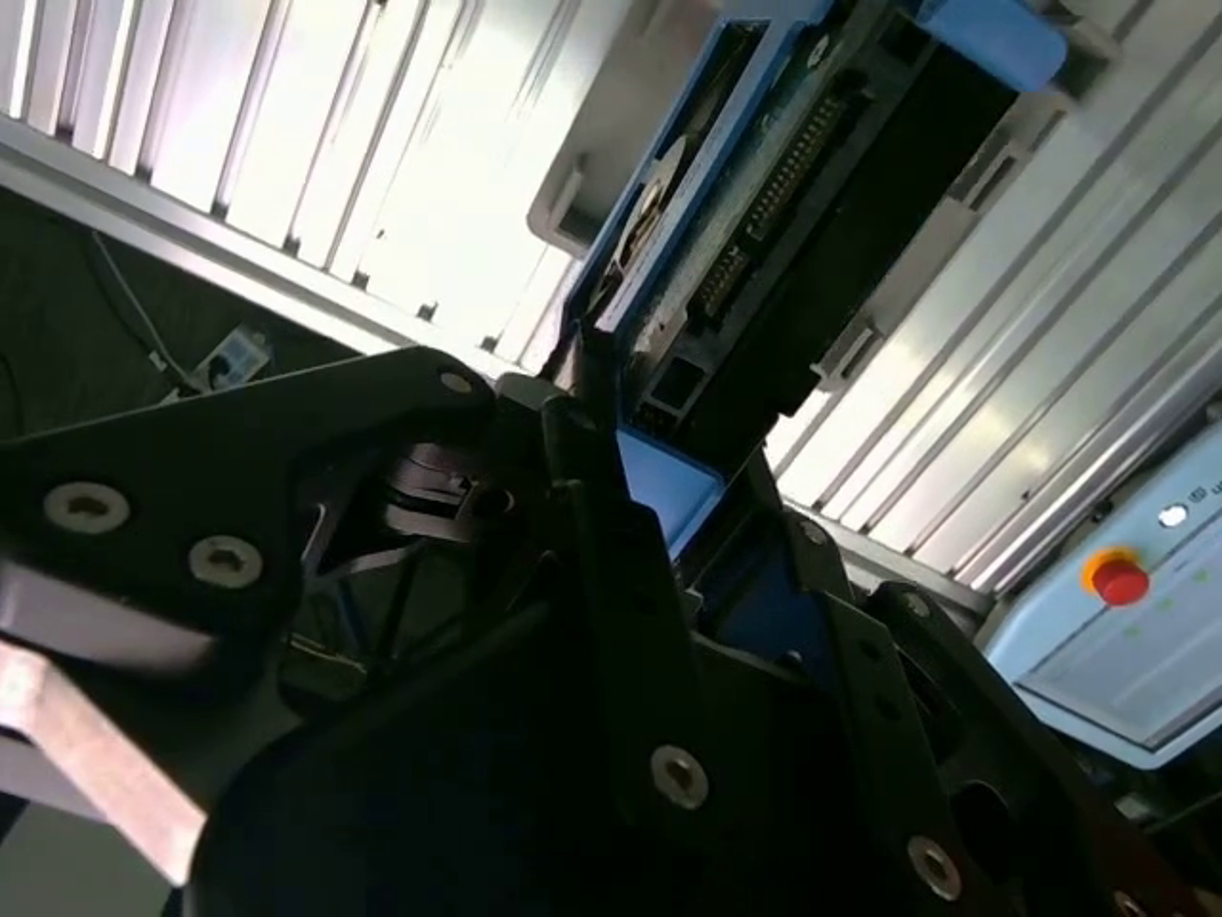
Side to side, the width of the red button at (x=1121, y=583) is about 1.2 inches.
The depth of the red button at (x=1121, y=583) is 18.4 inches.
